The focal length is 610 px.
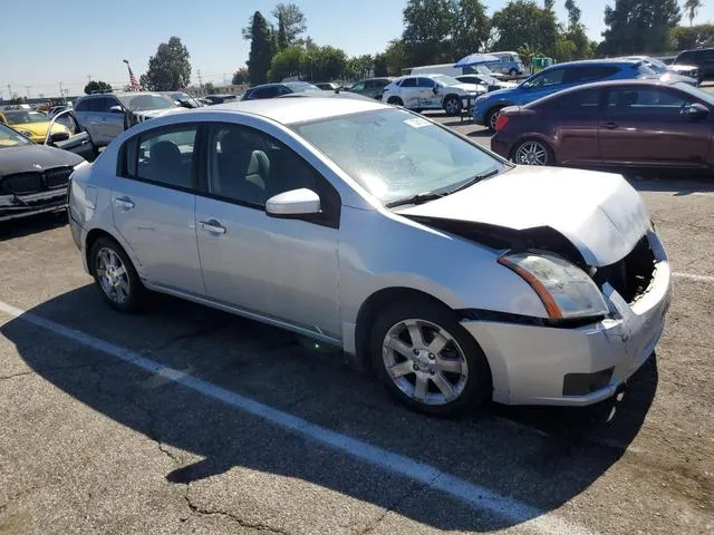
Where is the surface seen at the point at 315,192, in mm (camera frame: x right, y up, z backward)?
(-238, 428, -3471)

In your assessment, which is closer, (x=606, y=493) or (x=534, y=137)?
(x=606, y=493)

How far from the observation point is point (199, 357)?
167 inches

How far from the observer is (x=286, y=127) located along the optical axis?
3762 millimetres

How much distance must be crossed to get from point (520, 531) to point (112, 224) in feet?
12.2

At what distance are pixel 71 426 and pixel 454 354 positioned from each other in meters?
2.20

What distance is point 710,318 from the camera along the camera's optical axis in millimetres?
4195

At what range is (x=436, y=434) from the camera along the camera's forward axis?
3.15 metres

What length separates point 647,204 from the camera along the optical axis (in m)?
7.52

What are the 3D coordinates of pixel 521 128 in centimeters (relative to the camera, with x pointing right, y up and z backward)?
(255, 215, -948)

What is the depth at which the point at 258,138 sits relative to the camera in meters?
3.87

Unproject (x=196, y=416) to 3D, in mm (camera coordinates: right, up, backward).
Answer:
(-915, -851, -3494)

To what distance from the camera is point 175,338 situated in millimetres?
4574

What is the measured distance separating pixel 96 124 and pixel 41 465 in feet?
49.3

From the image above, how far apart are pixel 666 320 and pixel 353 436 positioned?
2445 mm

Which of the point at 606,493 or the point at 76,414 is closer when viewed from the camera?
the point at 606,493

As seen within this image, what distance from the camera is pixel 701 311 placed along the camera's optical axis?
4.30 meters

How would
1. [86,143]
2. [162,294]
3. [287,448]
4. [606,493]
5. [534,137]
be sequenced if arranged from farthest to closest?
[86,143], [534,137], [162,294], [287,448], [606,493]

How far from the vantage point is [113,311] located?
17.0 ft

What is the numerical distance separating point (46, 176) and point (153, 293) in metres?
4.42

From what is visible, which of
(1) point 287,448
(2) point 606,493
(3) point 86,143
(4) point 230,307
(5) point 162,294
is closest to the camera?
(2) point 606,493

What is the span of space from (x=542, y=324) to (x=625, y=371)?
52 cm

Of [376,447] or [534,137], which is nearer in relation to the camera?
[376,447]
